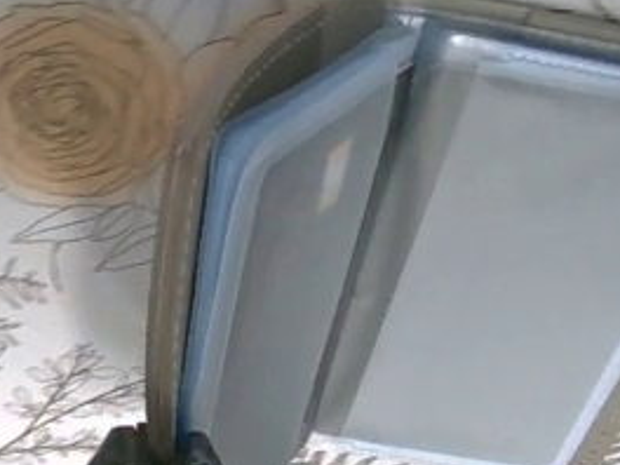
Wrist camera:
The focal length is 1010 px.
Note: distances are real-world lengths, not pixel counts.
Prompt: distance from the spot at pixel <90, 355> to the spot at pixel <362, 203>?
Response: 7.2 cm.

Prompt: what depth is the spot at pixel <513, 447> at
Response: 22.2 cm.

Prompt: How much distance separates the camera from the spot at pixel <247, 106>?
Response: 14.3 cm.

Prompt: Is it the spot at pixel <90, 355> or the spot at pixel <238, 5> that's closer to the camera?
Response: The spot at pixel <238, 5>.

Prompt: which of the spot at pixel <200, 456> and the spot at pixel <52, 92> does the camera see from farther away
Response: The spot at pixel <52, 92>.

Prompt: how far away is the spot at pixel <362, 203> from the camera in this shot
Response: 17.8 cm.

